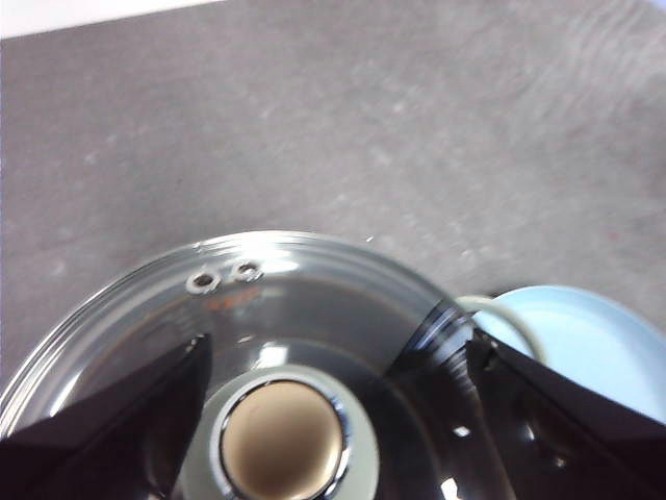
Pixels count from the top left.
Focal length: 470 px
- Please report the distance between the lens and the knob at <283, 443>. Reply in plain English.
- Maybe 15.5 centimeters.
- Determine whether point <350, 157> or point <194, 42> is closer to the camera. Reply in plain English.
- Going with point <350, 157>.
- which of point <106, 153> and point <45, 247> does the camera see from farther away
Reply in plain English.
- Farther: point <106, 153>
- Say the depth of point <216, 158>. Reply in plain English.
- That's 47.5 centimeters.
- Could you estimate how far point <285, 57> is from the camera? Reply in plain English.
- Close to 57.8 centimeters.
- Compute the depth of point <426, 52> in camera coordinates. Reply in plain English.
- Looks like 61.5 centimeters.
